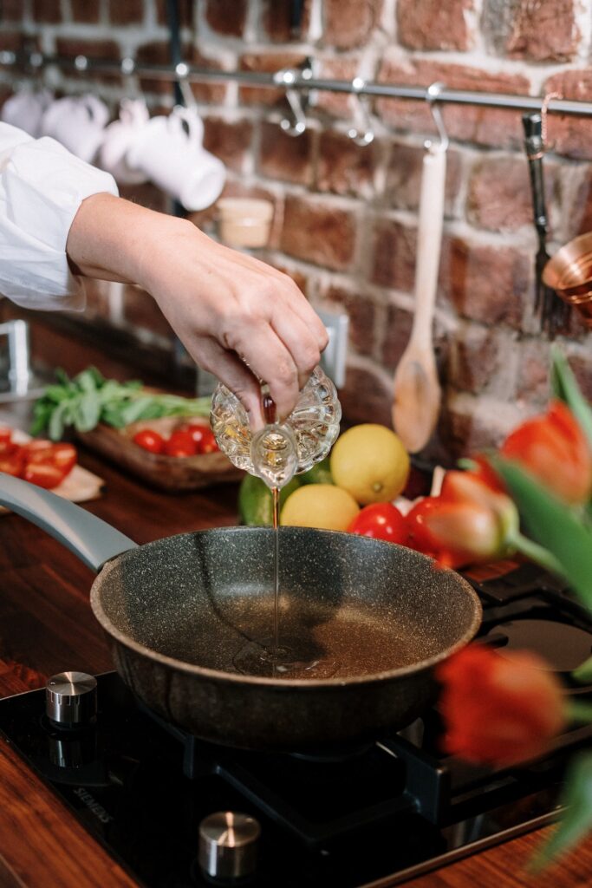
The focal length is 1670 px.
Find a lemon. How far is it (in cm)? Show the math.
Pixel: (370, 464)
Opposite edges: (347, 430), (393, 498)
Size in the image = √((393 - 347)² + (498 - 430)²) = 82 px
Physical size ≈ 7.4 cm
Depth = focal length · physical size / size in the image = 1670 · 7.4 / 82 = 150.7 cm
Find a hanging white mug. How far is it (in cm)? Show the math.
Pixel: (178, 159)
Opposite edges: (148, 120), (213, 202)
Size in the image = √((213 - 148)² + (202 - 120)²) = 105 px
Physical size ≈ 11.3 cm
Depth = focal length · physical size / size in the image = 1670 · 11.3 / 105 = 179.7 cm
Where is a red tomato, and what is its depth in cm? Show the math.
Pixel: (380, 523)
Opposite edges: (354, 518), (406, 528)
Size in the image = √((406 - 354)² + (528 - 518)²) = 53 px
Physical size ≈ 4.4 cm
Depth = focal length · physical size / size in the image = 1670 · 4.4 / 53 = 138.6 cm
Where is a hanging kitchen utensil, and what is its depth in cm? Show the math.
Pixel: (427, 264)
Opposite edges: (411, 451), (438, 83)
Size in the image = √((438 - 411)² + (451 - 83)²) = 369 px
Physical size ≈ 35.2 cm
Depth = focal length · physical size / size in the image = 1670 · 35.2 / 369 = 159.3 cm
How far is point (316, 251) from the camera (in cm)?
182.3
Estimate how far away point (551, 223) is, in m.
1.50
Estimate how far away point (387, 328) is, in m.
1.73
